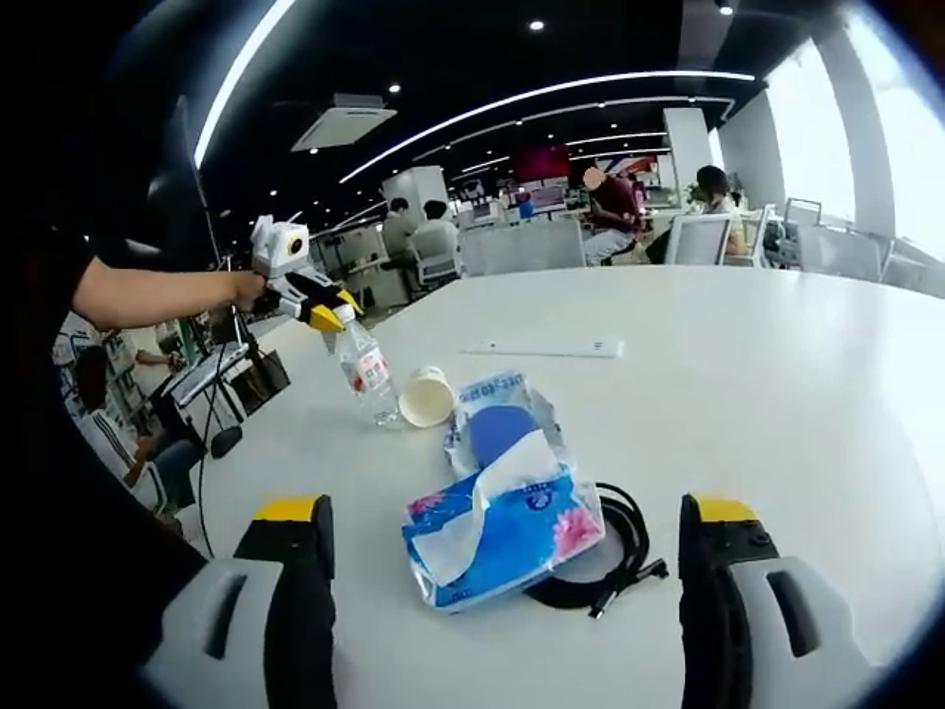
What gripper opening do I need for the paper cup? Reply in plain English.
=> It measures about 77 mm.
